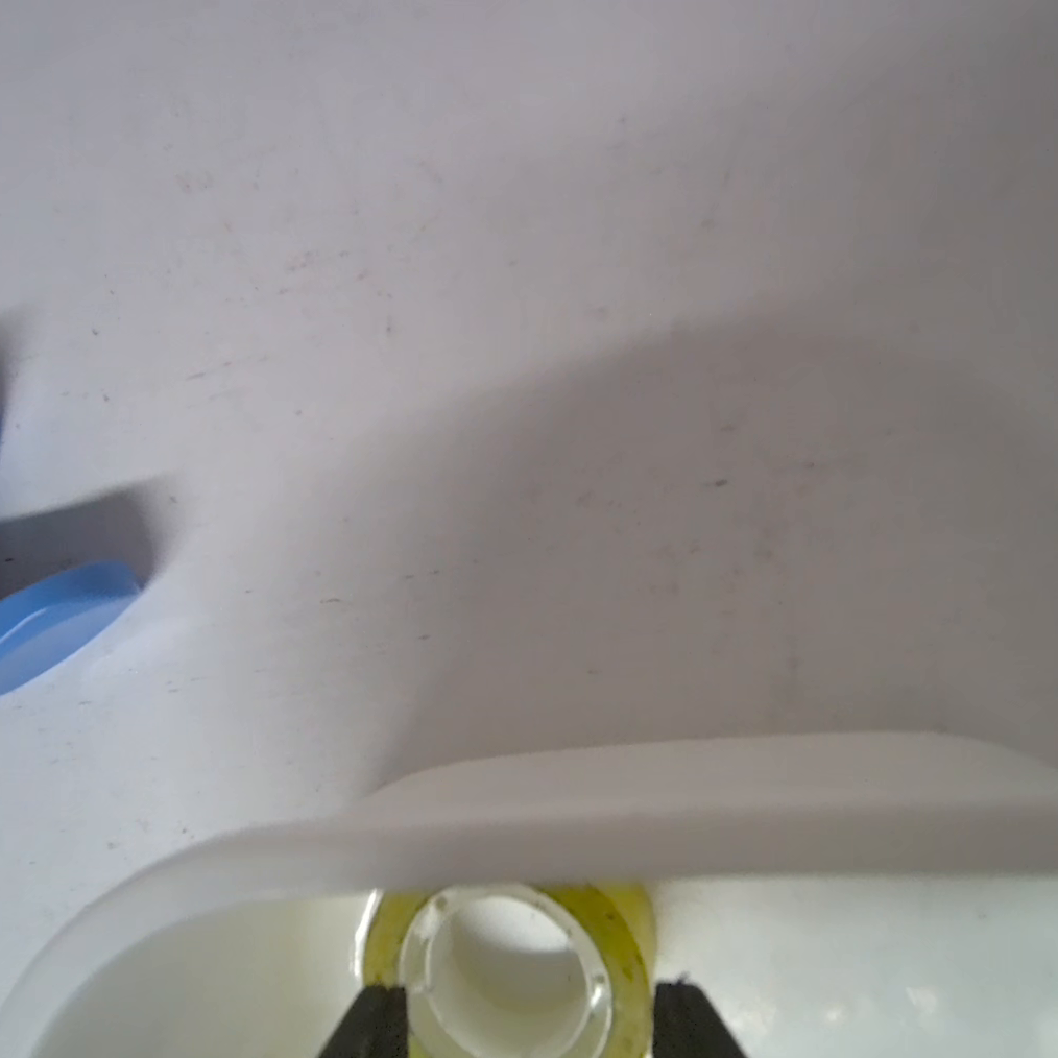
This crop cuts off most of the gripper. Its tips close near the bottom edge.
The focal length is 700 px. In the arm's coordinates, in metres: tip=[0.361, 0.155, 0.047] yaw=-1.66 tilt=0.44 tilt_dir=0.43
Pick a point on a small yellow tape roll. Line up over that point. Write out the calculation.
Small yellow tape roll: at (614, 906)
Spot straight below the gripper: (556, 924)
Error right in the image ~ 0.010 m
Error up in the image ~ 0.009 m
Image right, in the arm's axes = (cos(yaw), sin(yaw)) = (cos(-1.66), sin(-1.66)) = (-0.089, -0.996)
Image up, in the arm's axes = (-sin(yaw), cos(yaw)) = (0.996, -0.089)
Move = error right * image right + error up * image up = 0.010 * (-0.089, -0.996) + 0.009 * (0.996, -0.089) = (0.008, -0.011) m
Target = tip + move = (0.361, 0.155) + (0.008, -0.011) = (0.369, 0.144) m
Length of the move = sqrt(0.008**2 + (-0.011)**2) = 0.014 m
Lined up to begin with (within 0.02 m)? 0.014 < 0.02, so yes
